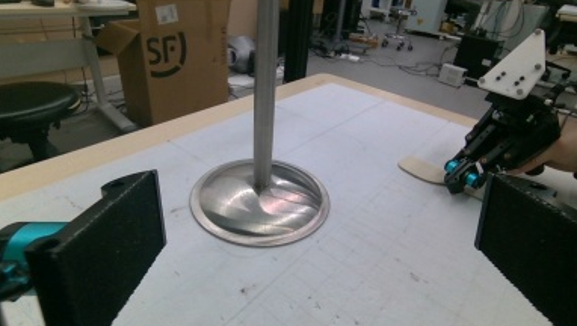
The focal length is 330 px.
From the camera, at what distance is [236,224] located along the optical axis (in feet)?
1.049

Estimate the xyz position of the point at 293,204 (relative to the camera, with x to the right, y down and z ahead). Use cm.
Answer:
(0.6, 4.5, 35.4)

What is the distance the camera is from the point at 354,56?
12.168ft

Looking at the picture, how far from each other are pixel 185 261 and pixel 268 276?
73 mm

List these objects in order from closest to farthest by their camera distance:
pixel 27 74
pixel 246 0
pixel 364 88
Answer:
pixel 364 88, pixel 27 74, pixel 246 0

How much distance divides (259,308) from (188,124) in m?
0.343

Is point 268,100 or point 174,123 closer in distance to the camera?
point 268,100

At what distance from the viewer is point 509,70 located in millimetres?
344

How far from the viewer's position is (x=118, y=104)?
2.017 meters

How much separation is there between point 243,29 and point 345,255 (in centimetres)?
288.5

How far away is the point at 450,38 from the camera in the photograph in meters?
4.216

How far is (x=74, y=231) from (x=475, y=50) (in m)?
3.714

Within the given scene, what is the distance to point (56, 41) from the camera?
170.2 centimetres

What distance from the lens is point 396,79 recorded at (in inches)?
125.33

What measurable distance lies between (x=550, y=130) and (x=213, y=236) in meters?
0.369

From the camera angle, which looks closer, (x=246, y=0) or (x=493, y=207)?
(x=493, y=207)

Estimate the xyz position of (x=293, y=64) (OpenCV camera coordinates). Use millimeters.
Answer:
(30, -561, 1867)

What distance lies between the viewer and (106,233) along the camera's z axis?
0.222 feet

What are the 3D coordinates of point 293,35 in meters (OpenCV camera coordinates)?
(0.029, -0.696, 1.792)

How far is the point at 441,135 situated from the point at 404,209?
25.5 cm

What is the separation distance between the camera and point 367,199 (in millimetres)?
382

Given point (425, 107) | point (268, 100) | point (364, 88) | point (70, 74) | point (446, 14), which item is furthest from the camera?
point (446, 14)

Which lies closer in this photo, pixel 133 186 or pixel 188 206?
pixel 133 186
